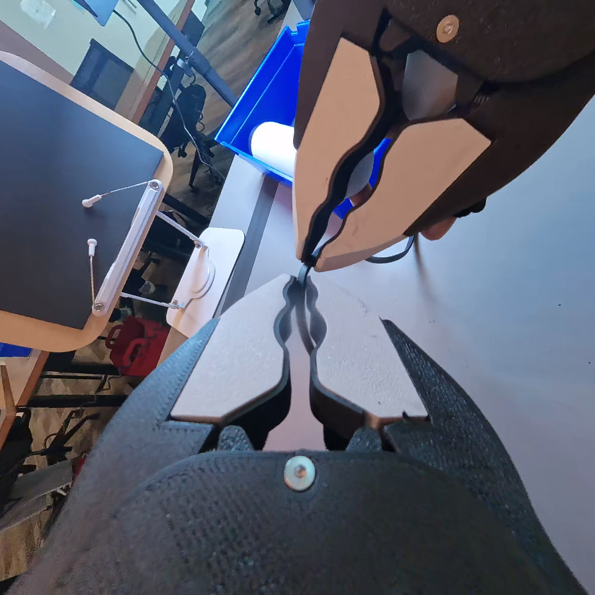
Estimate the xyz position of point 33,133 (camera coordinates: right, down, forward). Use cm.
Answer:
(-33.8, -21.0, 33.5)

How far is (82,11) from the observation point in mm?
3323

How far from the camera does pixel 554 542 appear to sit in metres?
0.171

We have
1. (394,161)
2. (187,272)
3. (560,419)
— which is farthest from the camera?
(187,272)

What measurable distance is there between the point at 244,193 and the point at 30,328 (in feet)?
1.318

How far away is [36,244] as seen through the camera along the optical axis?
0.341m

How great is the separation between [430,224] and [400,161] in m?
0.027

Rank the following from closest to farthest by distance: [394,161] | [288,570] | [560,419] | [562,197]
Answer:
[288,570]
[394,161]
[560,419]
[562,197]

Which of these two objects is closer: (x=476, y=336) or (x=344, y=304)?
(x=344, y=304)

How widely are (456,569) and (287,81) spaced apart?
0.601 metres

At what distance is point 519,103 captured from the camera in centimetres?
7.6

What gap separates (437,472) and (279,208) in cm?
45.0

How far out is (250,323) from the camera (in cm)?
9.3

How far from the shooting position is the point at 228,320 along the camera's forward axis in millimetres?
95

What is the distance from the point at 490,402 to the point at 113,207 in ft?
1.641

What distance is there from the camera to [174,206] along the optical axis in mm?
1912

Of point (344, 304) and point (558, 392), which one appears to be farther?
point (558, 392)

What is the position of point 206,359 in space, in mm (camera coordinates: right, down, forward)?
(-28, 19, 79)

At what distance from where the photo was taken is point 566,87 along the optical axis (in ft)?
0.232

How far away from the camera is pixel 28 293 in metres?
0.340

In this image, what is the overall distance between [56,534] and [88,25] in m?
5.618

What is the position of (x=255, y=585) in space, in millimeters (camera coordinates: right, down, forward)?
(-6, 42, 38)

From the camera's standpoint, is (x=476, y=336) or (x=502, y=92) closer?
(x=502, y=92)
